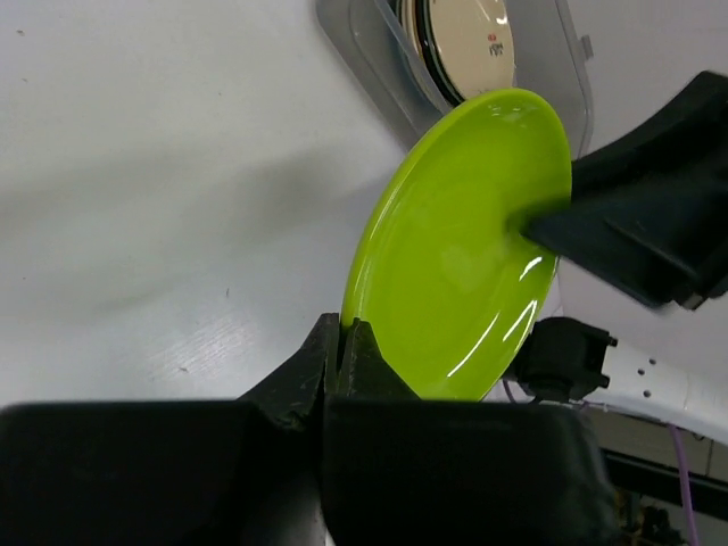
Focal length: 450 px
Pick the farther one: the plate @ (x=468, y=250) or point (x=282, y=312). point (x=282, y=312)
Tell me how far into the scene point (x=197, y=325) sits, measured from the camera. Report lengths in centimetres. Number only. 30
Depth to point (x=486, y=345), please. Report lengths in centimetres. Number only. 23
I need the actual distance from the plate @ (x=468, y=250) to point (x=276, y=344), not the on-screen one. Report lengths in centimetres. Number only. 20
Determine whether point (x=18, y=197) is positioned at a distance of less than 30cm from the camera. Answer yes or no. yes
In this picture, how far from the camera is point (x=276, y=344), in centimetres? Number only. 35
